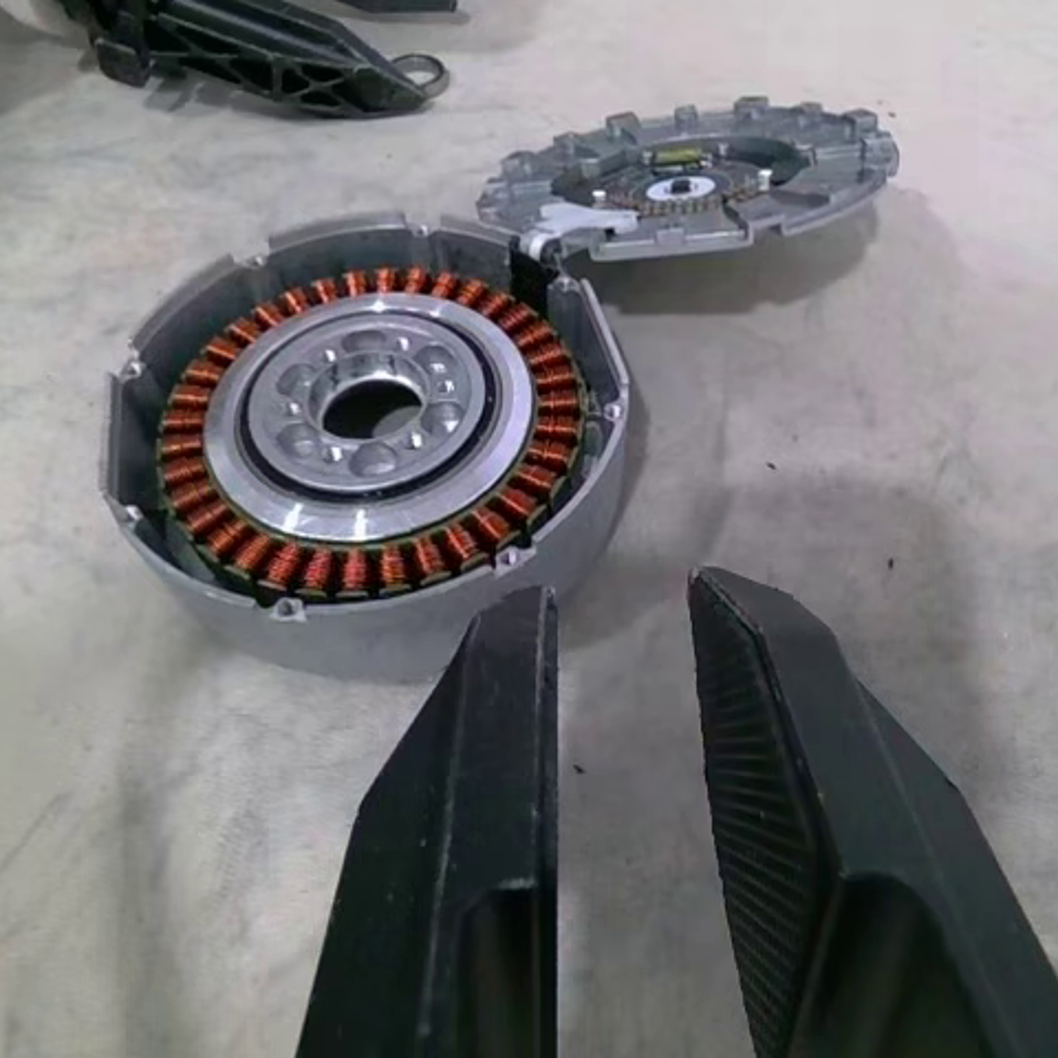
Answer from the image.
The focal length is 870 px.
Suppose someone pokes the round silver metal motor housing so it slides right in the picture; does it go toward the centre or away from the centre of the frame?

toward the centre

To drag the round silver metal motor housing toward the centre of the photo, which way should it be pulled, left or right?

right

If pixel rows were numbered from the bottom of the photo upward, which of the round silver metal motor housing or the lid would sit on a higher-numbered row?

the lid

Which border of the frame, right or left, lies furthest from the lid?

left

Mirror this picture across its vertical midline: is the lid now right or left of centre?

left

If the image is read out row by row starting from the top, is the lid reached before the round silver metal motor housing?

yes

